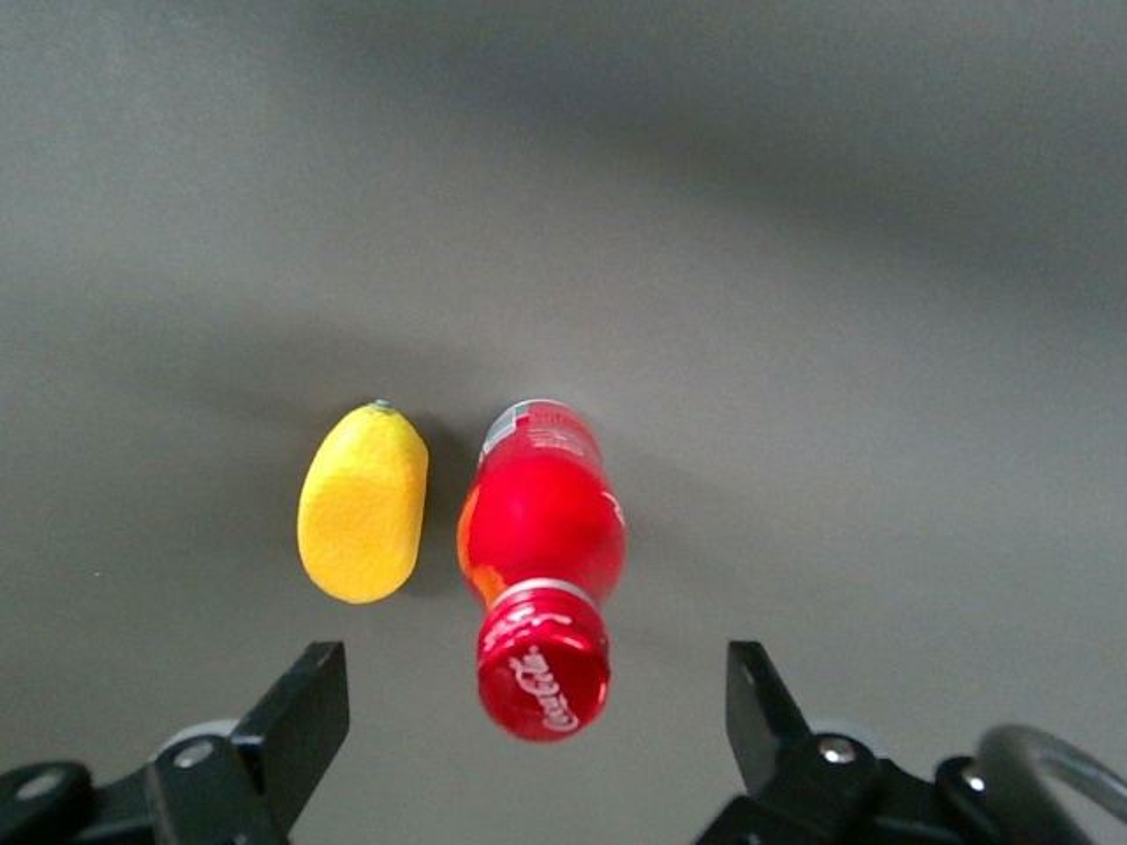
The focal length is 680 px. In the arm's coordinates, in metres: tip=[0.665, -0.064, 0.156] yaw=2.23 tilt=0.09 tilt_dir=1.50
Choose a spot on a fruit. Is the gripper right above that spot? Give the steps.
Fruit: at (365, 479)
Where the gripper would land: (528, 656)
Error right in the image ≈ -0.061 m
Error up in the image ≈ 0.014 m
Image right, in the arm's axes = (cos(yaw), sin(yaw)) = (cos(2.23), sin(2.23)) = (-0.612, 0.790)
Image up, in the arm's axes = (-sin(yaw), cos(yaw)) = (-0.790, -0.612)
Move = error right · image right + error up · image up = -0.061 · (-0.612, 0.790) + 0.014 · (-0.790, -0.612) = (0.026, -0.057) m
Goal = tip + move = (0.665, -0.064) + (0.026, -0.057) = (0.691, -0.121) m
Distance to move = √(0.026² + (-0.057)²) = 0.063 m
Lined up (within 0.02 m)? 0.063 ≥ 0.02, so no
